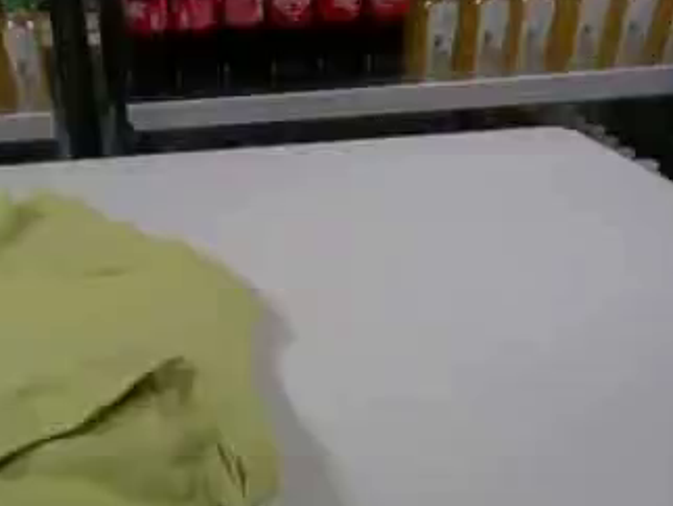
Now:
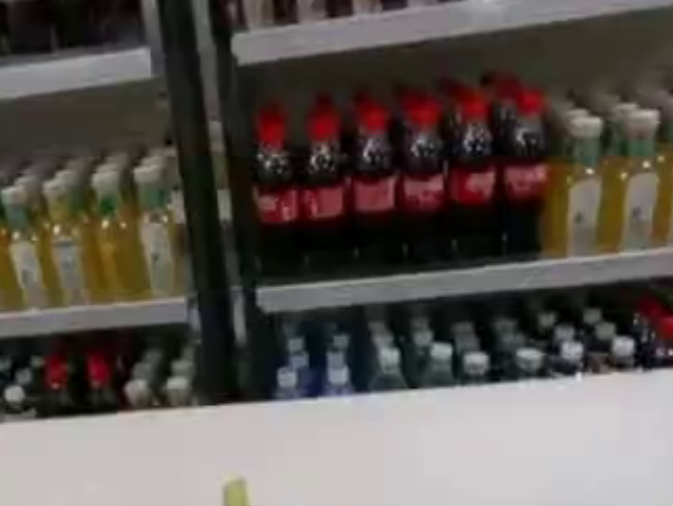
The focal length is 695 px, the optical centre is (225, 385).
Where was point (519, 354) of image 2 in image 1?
hidden
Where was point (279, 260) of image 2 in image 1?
[150, 74]
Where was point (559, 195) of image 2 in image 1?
[419, 15]
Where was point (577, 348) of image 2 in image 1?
hidden
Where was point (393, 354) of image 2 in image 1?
hidden
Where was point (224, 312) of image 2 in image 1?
[93, 129]
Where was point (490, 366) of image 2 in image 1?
hidden
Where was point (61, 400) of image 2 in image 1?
out of view
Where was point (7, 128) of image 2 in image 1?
out of view
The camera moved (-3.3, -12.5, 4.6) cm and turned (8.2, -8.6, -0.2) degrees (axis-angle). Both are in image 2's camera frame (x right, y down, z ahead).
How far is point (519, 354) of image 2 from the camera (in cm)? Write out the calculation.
Match in image 1: hidden, so can't triangulate
Depth: about 108.9 cm
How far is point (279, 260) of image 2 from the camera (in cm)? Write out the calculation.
Match in image 1: (150, 74)
Lens distortion: small
Corrected for the turn = (150, 74) rotated by (-8.2, 8.6, 0.2) degrees = (257, 188)
Disparity in y = 188 - 260 = -72 px
Pixels from centre = 188 - 385 = -197 px
Depth = (focal length * move down - pixels from centre * move ahead) / disparity = (695 * (-12.5) - (-197) * 4.6) / (-72) = (-8687.5 - (-906.2)) / (-72) = -7781.3 / (-72) = 108.1 cm
